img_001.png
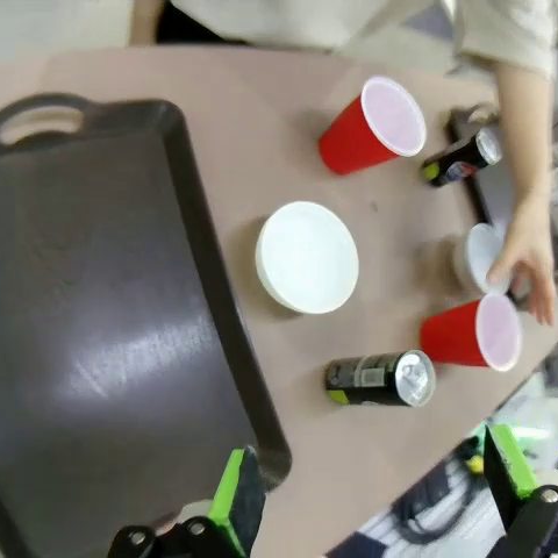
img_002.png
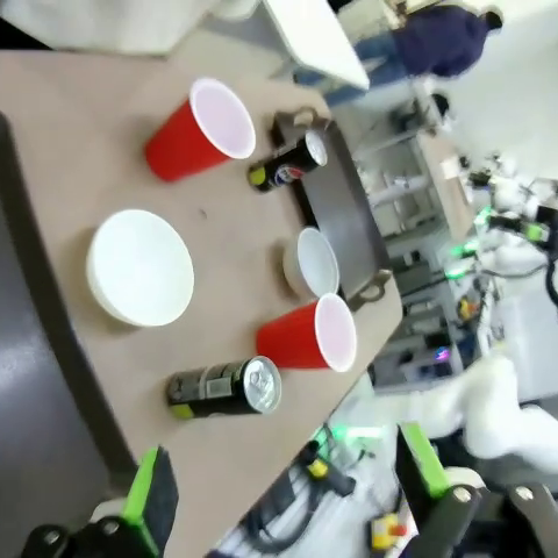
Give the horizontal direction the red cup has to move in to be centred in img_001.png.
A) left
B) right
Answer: A)
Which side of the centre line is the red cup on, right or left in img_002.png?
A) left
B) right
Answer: A)
